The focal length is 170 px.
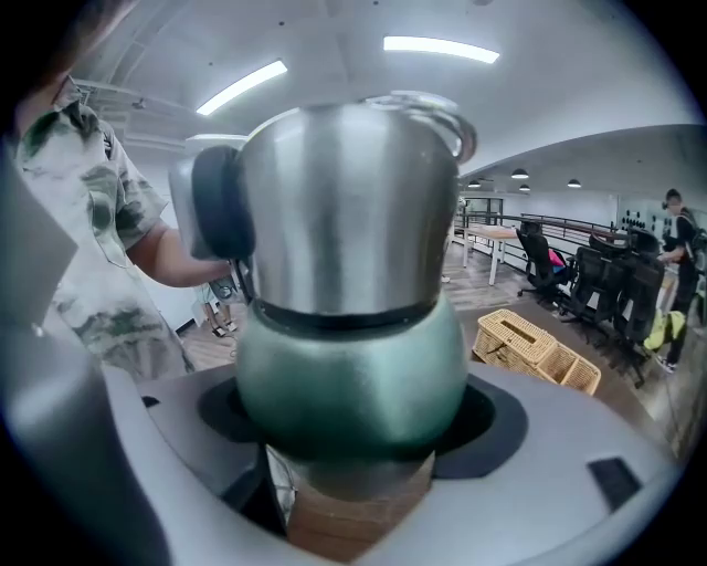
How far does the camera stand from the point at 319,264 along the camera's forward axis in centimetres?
7.1

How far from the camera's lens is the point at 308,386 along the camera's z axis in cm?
6.7

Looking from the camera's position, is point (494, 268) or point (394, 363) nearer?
point (394, 363)

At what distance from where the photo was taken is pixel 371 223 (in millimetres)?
69

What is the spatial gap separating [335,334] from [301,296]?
0.02m

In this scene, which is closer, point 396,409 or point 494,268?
point 396,409

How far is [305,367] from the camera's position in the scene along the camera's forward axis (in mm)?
68

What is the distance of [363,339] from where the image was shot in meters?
0.07

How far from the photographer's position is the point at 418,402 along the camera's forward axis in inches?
2.71

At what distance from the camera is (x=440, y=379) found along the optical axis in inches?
2.98

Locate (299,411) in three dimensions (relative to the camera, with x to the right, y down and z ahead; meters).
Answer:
(-0.027, 0.065, 0.067)

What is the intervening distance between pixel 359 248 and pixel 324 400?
0.07 m

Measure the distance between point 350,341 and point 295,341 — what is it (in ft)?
0.09

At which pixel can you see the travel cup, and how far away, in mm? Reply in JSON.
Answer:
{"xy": [351, 370], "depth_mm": 67}

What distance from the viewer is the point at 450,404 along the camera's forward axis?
0.08 metres

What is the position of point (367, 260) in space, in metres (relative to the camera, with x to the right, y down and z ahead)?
(0.006, -0.008, 0.072)

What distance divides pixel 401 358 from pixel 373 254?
49mm
